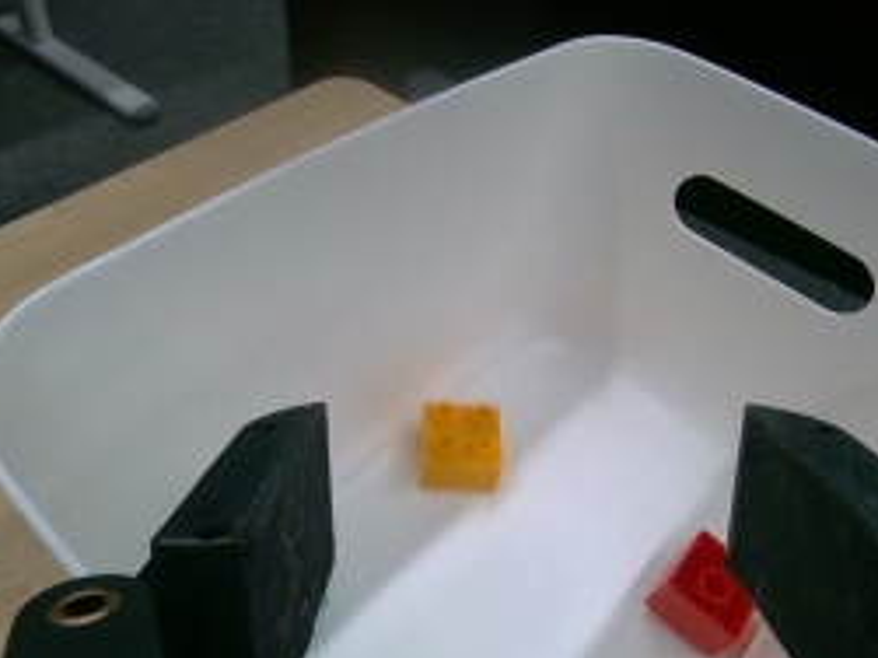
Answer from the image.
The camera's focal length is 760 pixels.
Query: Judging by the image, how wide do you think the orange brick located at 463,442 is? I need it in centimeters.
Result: Approximately 3.2 cm.
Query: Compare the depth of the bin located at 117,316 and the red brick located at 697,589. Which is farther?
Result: The red brick.
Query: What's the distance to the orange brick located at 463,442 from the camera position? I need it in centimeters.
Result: Approximately 30.5 cm.
